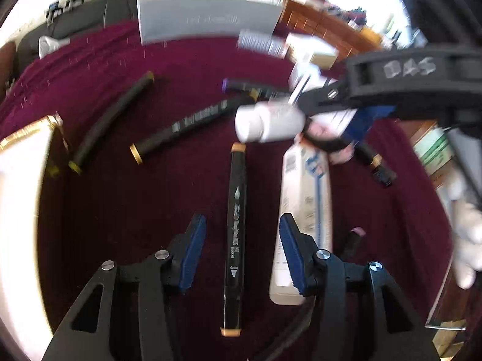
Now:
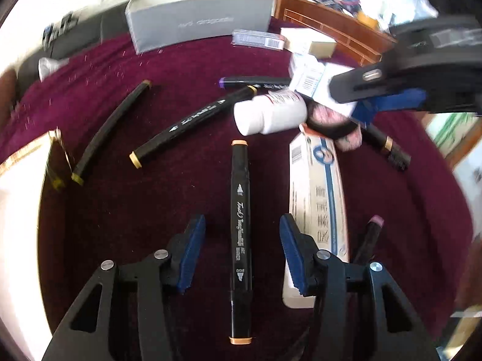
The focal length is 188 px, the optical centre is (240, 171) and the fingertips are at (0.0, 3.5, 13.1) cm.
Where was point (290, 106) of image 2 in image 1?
[289, 116]
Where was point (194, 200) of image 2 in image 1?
[193, 200]
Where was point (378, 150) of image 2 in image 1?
[365, 166]
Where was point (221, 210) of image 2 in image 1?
[218, 211]
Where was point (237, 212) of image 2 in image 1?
[234, 214]
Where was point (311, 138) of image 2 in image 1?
[306, 149]
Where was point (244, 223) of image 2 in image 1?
[239, 224]
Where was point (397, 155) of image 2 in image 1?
[384, 172]
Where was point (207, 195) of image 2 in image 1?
[205, 196]
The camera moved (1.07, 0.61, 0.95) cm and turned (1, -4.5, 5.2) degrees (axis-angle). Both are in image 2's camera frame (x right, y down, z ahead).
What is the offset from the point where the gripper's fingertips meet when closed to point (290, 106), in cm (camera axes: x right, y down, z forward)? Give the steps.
In image 1: (289, 116)
Lens distortion: too large to triangulate
Depth ≈ 15.0 cm
Right of the camera ≈ 4.3 cm
Down from the camera ≈ -5.6 cm
Offset = (right, down, depth) - fingertips = (4.3, -5.6, 15.0) - (0.0, 3.5, 13.1) = (4.3, -9.1, 1.9) cm
Between the fingers? no
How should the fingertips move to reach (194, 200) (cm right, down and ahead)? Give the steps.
In image 1: (193, 200)
Lens distortion: small
With the camera's turn undone = (193, 200) rotated by (-1, 4.5, -5.2) degrees = (211, 206)
Disparity in x = 211 - 194 = 17 px
Pixels from centre = 211 - 240 = -29 px
Depth = (focal length × move right - pixels from centre × move ahead) / disparity = (188 × 1.07 - (-29) × 0.95) / 17 = (201.16 - (-27.55)) / 17 = 228.71 / 17 = 13.5 cm
Right of the camera = (x - centre x) × depth / focal length = (194 - 240) × 13.5 / 188 = -3.3 cm
Down from the camera = (y - centre y) × depth / focal length = (200 - 171) × 13.5 / 188 = 2.1 cm
Offset = (right, down, depth) - fingertips = (-3.3, 2.1, 13.5) - (0.0, 3.5, 13.1) = (-3.3, -1.4, 0.4) cm
Between the fingers? maybe
